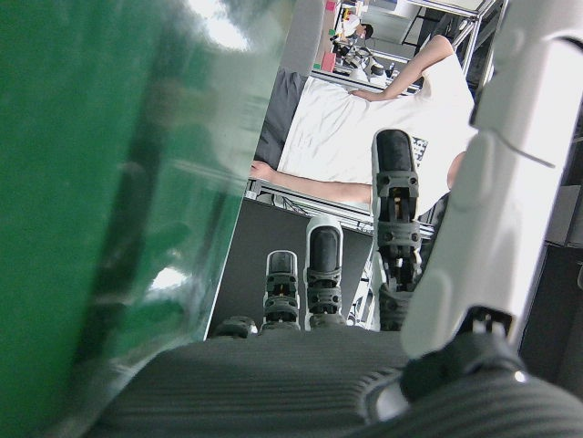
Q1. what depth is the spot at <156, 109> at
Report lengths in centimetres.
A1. 10.4 cm

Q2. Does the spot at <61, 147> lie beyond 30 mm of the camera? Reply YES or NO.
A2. YES

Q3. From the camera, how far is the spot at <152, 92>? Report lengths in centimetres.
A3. 10.0 cm

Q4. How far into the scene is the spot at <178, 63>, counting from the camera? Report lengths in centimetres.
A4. 11.0 cm

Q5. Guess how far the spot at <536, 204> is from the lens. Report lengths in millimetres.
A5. 75 mm

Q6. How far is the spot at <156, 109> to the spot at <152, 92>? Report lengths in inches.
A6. 0.2 in

